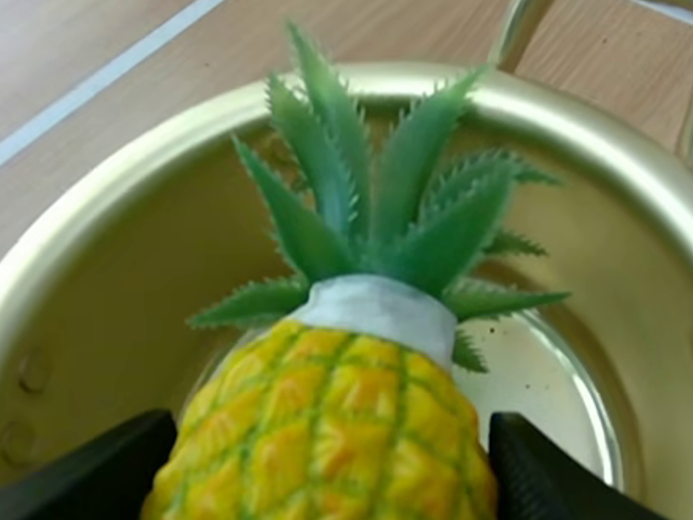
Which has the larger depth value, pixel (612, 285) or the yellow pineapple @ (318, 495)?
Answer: pixel (612, 285)
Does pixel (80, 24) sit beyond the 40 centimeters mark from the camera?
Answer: no
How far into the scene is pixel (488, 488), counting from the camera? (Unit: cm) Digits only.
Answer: 9.6
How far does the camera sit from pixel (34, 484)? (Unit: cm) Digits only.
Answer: 8.7
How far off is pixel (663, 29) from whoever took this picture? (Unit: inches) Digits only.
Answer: 9.2
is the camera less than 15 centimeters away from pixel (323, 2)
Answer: no
